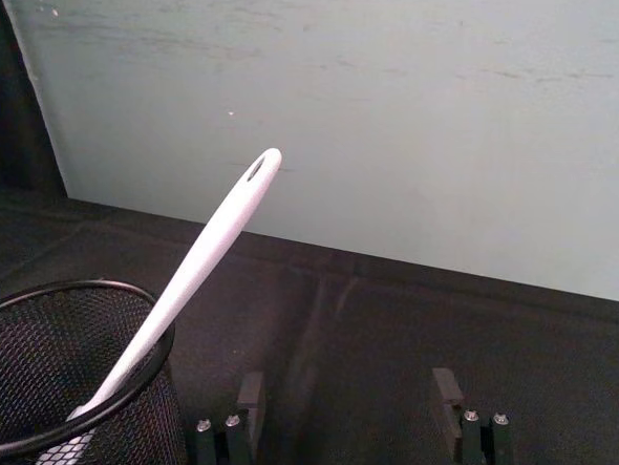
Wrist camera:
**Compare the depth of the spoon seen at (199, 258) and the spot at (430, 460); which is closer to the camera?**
the spoon seen at (199, 258)

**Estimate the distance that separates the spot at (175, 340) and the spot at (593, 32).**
roughly 60.2cm

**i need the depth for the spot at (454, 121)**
roughly 61.0cm

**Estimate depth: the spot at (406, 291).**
roughly 35.8cm

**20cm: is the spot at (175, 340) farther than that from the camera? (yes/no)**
yes

